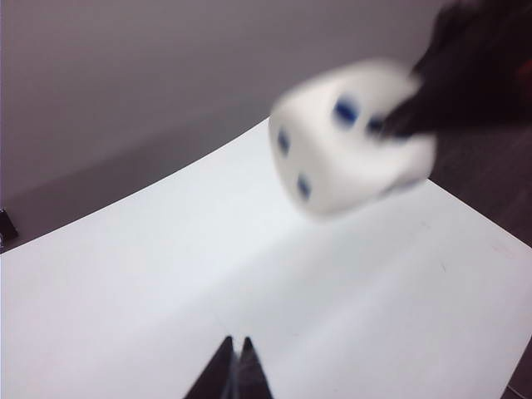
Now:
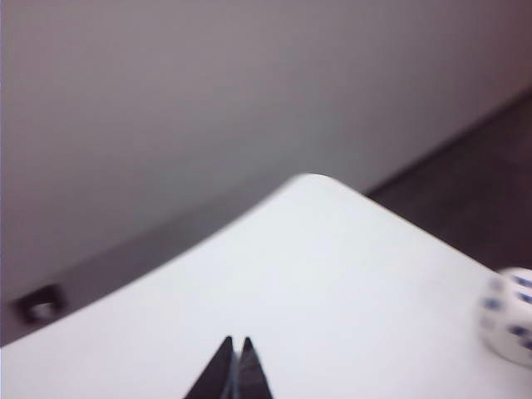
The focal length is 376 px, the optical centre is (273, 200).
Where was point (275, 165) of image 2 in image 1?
[256, 94]
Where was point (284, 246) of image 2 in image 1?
[267, 181]
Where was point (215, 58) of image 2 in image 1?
out of view
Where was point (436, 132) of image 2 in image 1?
hidden
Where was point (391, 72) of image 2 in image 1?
out of view
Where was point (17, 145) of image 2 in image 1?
out of view
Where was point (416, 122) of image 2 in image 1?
[406, 58]
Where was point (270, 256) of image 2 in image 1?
[251, 192]
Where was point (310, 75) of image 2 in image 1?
out of view
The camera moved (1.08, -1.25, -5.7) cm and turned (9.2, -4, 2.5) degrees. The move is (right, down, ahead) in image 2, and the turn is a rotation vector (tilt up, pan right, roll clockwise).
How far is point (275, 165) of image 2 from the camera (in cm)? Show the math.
Same point in image 1: (256, 94)
Lens distortion: small
Corrected for the turn = (256, 94) rotated by (-9.2, 4, -2.5) degrees = (279, 157)
Disparity in y = 157 − 165 = -8 px, too small to triangulate
Estimated depth ≈ 110.8 cm
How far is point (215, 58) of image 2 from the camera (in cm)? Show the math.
Same point in image 1: out of view, so can't triangulate
Estimated depth ≈ 79.1 cm
